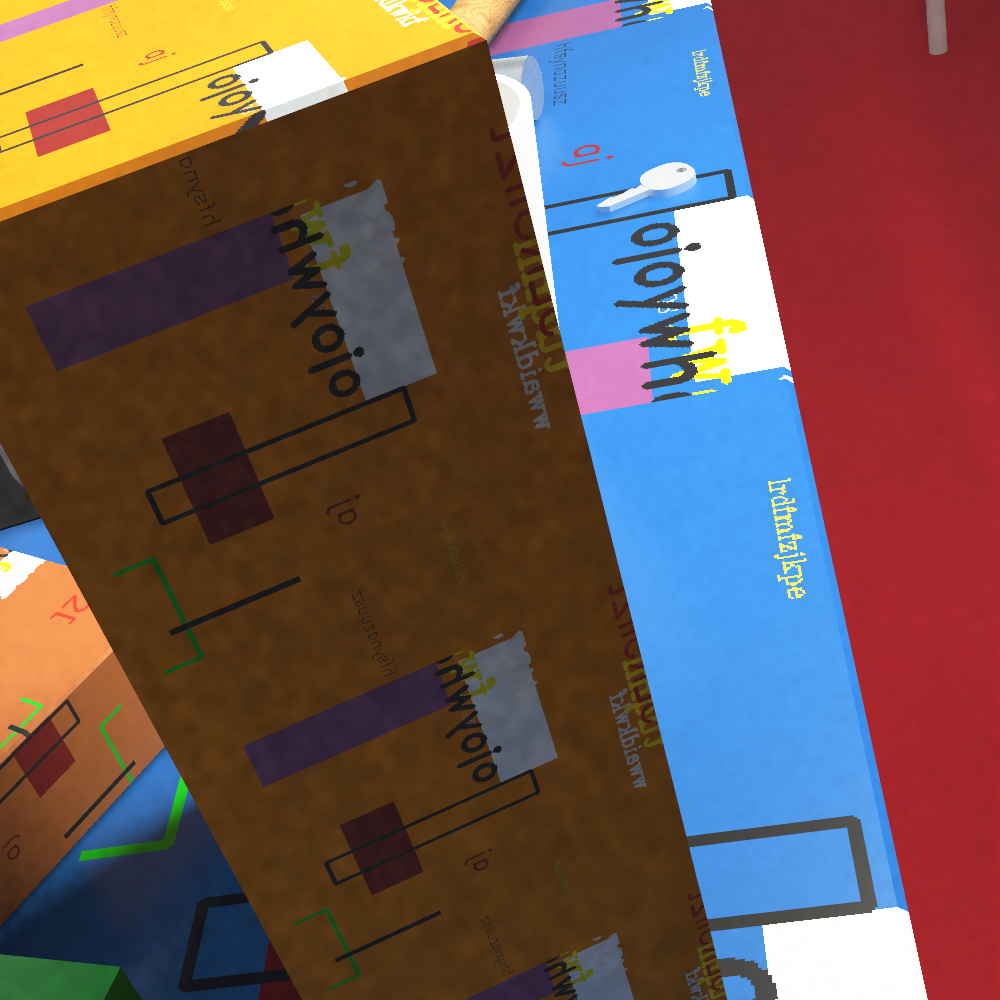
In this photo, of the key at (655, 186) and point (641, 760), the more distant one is the key at (655, 186).
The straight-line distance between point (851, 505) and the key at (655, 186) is 106 cm.
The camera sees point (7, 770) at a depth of 35 cm.
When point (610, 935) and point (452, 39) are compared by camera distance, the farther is point (610, 935).
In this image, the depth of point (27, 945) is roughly 35 cm.
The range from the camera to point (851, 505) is 157 cm.
